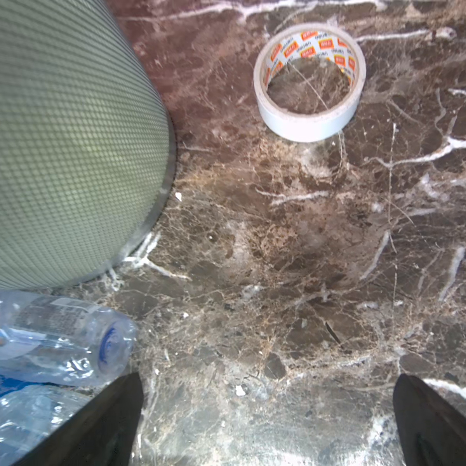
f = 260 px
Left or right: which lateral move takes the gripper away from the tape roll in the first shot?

left

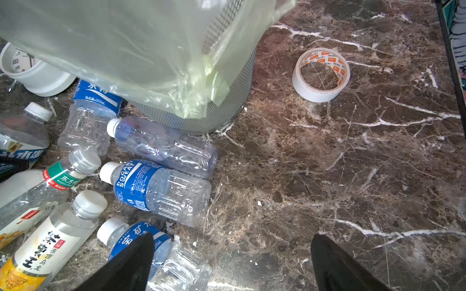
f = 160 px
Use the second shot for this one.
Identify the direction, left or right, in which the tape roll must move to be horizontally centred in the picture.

left

